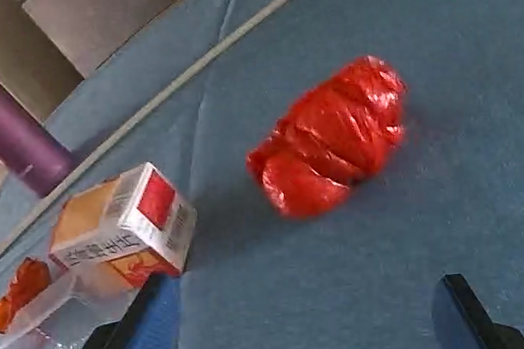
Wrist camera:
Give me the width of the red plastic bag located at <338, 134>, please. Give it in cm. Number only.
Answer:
4.6
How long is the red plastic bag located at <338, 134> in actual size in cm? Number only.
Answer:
8.1
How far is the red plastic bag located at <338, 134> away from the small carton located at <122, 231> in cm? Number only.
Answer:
12.1
